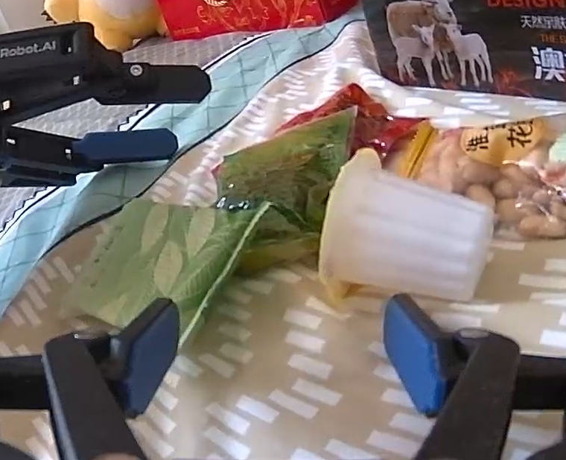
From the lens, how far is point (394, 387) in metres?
0.143

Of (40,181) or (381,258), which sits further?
(40,181)

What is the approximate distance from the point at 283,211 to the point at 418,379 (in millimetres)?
110

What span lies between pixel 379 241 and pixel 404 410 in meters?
0.051

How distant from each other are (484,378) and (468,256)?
0.082 meters

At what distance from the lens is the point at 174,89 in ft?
0.758

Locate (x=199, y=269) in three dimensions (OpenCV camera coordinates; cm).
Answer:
(-2.7, 1.3, 17.9)

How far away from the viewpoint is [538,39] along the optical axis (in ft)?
0.700

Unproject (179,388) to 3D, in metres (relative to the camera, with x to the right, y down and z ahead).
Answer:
(-0.032, 0.051, 0.169)

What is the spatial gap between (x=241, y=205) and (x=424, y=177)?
0.072 m

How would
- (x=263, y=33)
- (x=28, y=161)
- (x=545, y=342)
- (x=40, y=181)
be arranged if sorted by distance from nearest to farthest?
1. (x=545, y=342)
2. (x=28, y=161)
3. (x=40, y=181)
4. (x=263, y=33)

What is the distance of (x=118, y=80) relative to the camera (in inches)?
8.27

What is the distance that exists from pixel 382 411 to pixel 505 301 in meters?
0.047

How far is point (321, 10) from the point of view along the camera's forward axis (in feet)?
1.439

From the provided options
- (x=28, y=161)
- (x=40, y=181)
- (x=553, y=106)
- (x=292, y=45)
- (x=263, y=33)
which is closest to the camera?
(x=553, y=106)

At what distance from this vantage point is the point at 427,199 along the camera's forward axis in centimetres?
16.4

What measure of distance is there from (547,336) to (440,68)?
0.171 meters

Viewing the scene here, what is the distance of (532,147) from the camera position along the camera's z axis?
169 mm

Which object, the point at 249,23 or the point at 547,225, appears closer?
the point at 547,225

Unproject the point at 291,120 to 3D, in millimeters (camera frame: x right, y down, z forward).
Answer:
(4, -55, 274)

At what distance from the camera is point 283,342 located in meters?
0.171

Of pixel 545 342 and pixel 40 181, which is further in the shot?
pixel 40 181

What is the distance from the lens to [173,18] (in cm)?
54.1
